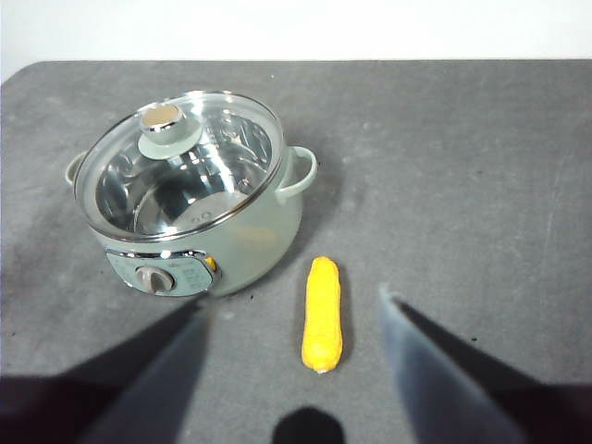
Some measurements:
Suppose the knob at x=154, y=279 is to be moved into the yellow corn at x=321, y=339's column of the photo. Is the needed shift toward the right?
yes

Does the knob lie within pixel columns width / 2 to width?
no

